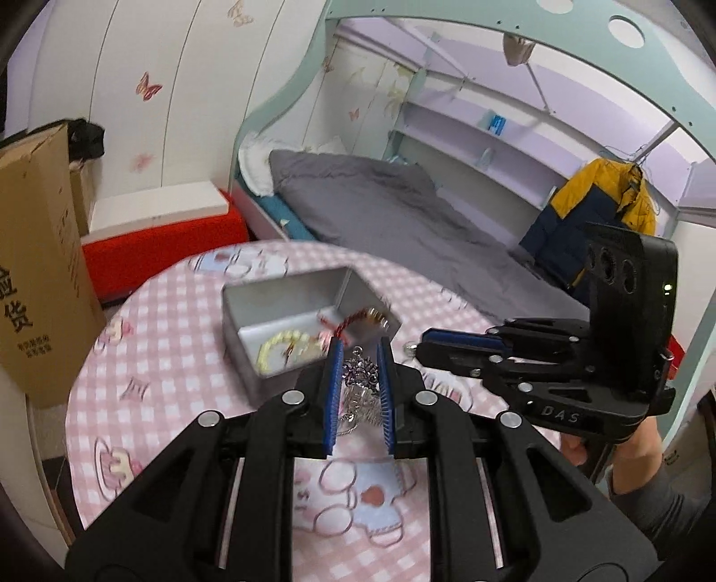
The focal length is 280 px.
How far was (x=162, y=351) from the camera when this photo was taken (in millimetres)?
206

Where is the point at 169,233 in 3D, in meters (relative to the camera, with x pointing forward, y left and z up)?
(0.869, 0.728, 0.159)

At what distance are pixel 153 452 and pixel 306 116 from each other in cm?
157.4

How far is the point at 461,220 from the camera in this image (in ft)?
4.521

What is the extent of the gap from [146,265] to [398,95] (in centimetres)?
180.8

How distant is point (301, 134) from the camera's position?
1.391 meters

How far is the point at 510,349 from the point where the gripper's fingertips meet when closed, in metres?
0.096

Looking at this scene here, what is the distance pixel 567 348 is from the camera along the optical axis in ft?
0.460

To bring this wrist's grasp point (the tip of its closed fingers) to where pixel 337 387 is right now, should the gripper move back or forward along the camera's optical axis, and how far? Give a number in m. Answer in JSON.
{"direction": "back", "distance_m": 0.043}

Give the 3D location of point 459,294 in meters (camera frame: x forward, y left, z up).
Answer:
(0.861, -0.322, -0.061)

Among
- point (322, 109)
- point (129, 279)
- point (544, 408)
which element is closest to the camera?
point (544, 408)

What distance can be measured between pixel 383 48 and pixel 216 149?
1143 mm

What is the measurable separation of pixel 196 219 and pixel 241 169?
0.337 m

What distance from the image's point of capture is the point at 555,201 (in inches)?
40.56

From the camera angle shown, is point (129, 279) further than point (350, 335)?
Yes

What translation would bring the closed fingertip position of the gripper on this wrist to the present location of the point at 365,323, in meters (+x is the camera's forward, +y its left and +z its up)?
(0.159, -0.006, -0.015)

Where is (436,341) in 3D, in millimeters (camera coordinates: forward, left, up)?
(161, -47, -40)

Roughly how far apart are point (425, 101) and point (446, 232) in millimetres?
1102

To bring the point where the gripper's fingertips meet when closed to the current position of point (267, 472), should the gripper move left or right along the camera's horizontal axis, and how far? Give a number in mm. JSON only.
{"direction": "left", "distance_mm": 21}

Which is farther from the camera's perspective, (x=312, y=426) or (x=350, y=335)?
(x=350, y=335)

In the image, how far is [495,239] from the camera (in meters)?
1.414

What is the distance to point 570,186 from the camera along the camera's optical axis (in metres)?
0.963

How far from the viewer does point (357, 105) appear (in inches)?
58.47

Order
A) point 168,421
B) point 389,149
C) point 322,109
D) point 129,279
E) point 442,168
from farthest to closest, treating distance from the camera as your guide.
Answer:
point 389,149
point 442,168
point 322,109
point 129,279
point 168,421

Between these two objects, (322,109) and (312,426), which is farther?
(322,109)

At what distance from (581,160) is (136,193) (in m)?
2.241

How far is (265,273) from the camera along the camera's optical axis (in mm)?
339
